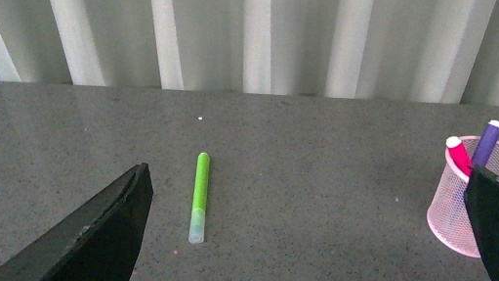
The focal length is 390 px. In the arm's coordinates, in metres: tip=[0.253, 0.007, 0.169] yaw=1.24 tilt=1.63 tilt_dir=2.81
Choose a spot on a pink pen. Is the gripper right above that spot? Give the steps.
Pink pen: pixel (459, 154)
Spot straight below the gripper: below the picture
Offset right in the picture ≈ 0.194 m
Offset up in the picture ≈ 0.251 m
Picture right, in the arm's axes = (cos(yaw), sin(yaw)) = (cos(1.24), sin(1.24)) = (0.325, 0.946)
Picture up, in the arm's axes = (-sin(yaw), cos(yaw)) = (-0.946, 0.325)
Move = offset right × picture right + offset up × picture up = 0.194 × (0.325, 0.946) + 0.251 × (-0.946, 0.325) = (-0.174, 0.265) m
Target = tip + move = (0.253, 0.007) + (-0.174, 0.265) = (0.079, 0.272) m
Distance to move = √((-0.174)² + 0.265²) = 0.317 m
Lined up (within 0.02 m)? 0.317 ≥ 0.02, so no
